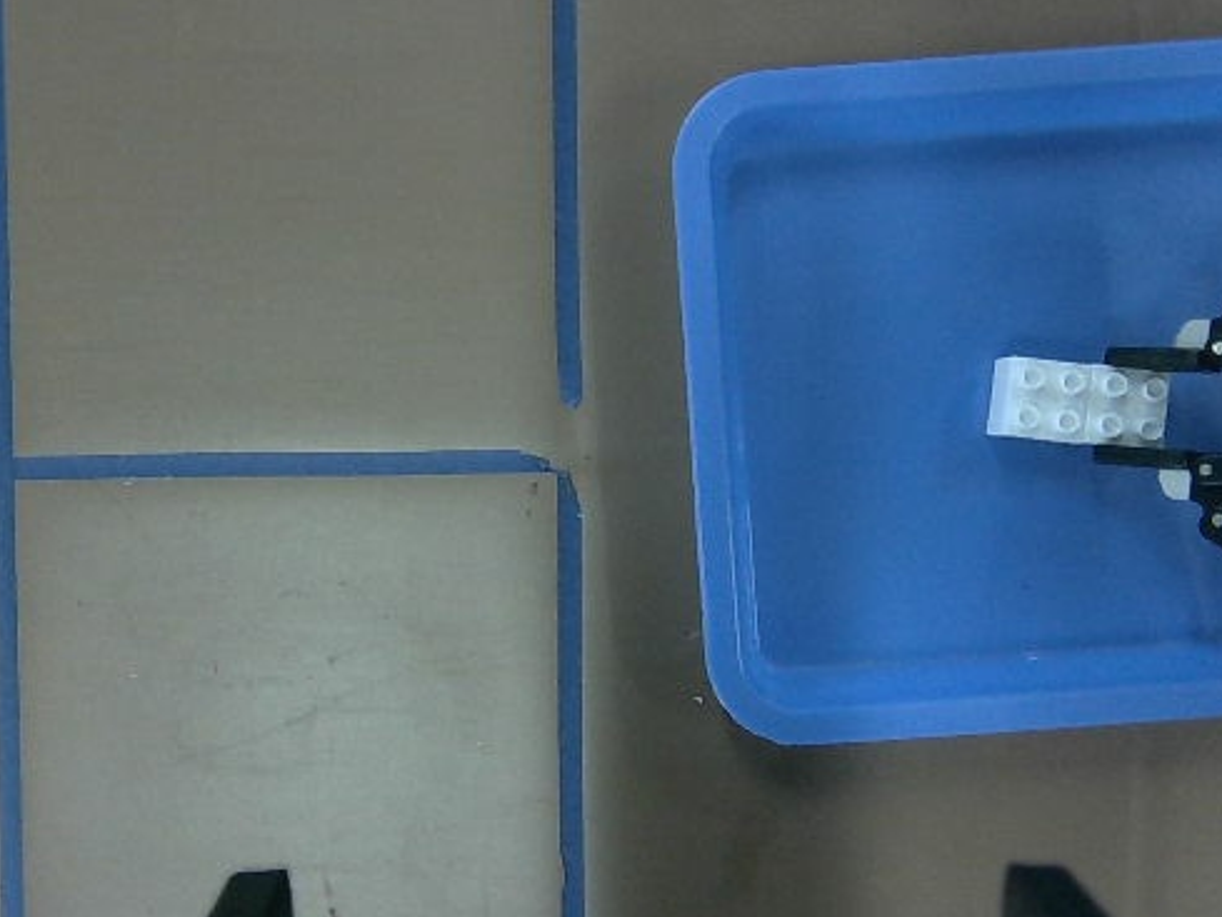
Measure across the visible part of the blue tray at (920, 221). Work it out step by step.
Physical size ≈ 25.8 cm
Edge pixels: (1012, 57), (1055, 725)
Size in the image = √((1055 - 1012)² + (725 - 57)²) = 669 px
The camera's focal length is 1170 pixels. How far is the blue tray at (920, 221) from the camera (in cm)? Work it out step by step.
Depth = focal length × physical size / size in the image = 1170 × 25.8 / 669 = 45.1 cm
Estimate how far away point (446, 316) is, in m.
0.474
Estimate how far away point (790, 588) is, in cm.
48.0
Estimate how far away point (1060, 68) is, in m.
0.451
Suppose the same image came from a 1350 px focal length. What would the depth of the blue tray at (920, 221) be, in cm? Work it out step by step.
Depth = focal length × physical size / size in the image = 1350 × 25.8 / 669 = 52.1 cm
